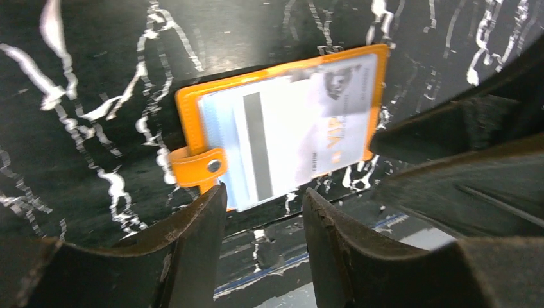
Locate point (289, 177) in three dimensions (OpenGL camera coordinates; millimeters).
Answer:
(17, -16, -219)

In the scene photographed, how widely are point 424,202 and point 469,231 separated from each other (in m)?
0.03

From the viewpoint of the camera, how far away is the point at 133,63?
5.73 inches

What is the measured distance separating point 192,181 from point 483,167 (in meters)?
0.15

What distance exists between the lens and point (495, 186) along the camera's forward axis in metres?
0.11

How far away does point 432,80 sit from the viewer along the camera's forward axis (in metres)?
0.26

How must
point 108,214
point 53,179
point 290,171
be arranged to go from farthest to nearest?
1. point 290,171
2. point 108,214
3. point 53,179

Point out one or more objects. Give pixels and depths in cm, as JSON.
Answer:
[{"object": "card holder", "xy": [185, 109], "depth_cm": 16.1}]

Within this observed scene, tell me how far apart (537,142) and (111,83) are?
19.2 centimetres

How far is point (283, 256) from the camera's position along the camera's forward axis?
29.4cm

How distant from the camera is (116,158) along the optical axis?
16.6cm

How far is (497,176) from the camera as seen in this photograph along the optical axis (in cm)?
11.1

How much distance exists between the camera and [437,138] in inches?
6.54

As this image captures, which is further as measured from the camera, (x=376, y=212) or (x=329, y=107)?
(x=376, y=212)

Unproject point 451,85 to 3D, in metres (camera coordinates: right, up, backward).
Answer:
(0.185, 0.071, -0.275)

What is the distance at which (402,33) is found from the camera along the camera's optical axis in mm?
214

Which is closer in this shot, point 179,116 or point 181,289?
point 181,289

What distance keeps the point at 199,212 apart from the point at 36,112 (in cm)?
10.7
